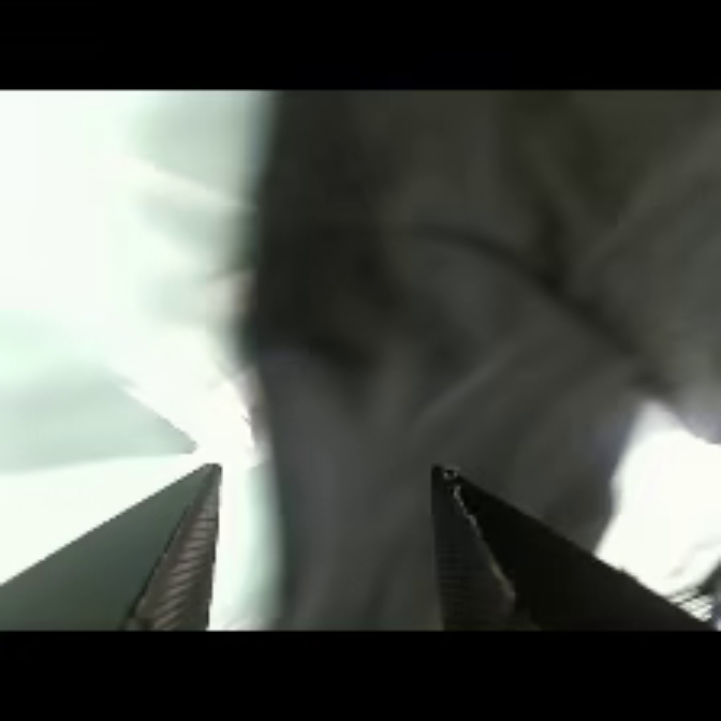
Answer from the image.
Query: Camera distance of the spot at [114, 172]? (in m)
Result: about 0.15 m
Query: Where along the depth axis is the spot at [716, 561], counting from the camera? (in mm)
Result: about 598 mm
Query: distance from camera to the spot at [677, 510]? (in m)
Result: about 0.47 m
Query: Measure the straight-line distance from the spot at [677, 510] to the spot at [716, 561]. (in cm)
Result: about 17 cm
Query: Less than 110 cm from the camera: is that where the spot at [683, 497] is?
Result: yes
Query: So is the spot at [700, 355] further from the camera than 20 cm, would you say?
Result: yes
